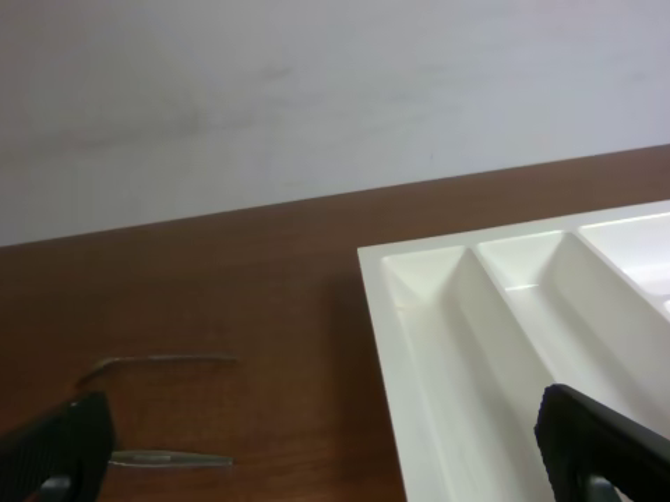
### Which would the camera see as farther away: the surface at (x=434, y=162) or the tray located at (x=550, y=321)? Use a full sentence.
Of the surface at (x=434, y=162) and the tray located at (x=550, y=321), the one sitting further away is the surface at (x=434, y=162).

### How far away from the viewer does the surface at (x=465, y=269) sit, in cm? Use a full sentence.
The estimated depth of the surface at (x=465, y=269) from the camera is 38.0 centimetres.

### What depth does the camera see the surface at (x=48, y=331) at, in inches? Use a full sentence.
From the lens, the surface at (x=48, y=331) is about 17.5 inches away.

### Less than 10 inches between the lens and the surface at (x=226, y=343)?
no

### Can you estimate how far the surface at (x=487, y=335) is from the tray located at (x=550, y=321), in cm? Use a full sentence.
The Euclidean distance from the tray located at (x=550, y=321) to the surface at (x=487, y=335) measures 6.3 centimetres.

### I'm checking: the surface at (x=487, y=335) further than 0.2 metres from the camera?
yes

